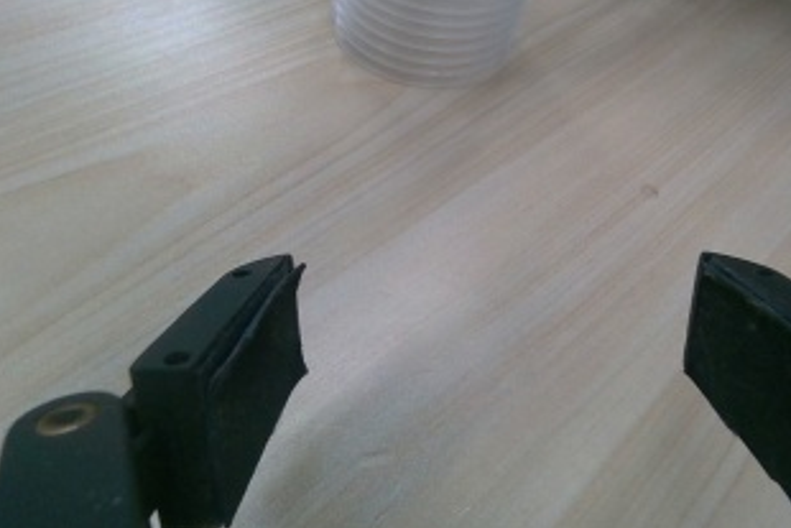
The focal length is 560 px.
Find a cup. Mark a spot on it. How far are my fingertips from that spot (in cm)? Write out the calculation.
Where the fingertips would meet: at (486, 289), depth ≈ 11.4 cm
Cup: at (429, 1), depth ≈ 17.3 cm
Forward = object depth − fingertip depth = 17.3 − 11.4 = 5.9 cm
Right of the fingertips ≈ -1.2 cm
Down from the fingertips ≈ -8.6 cm
Straight-line distance = √(forward² + right² + down²) = √(5.9² + (-1.2)² + (-8.6)²) = 10.5 cm
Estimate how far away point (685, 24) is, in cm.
25.2
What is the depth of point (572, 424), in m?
0.14
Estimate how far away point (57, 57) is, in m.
0.18
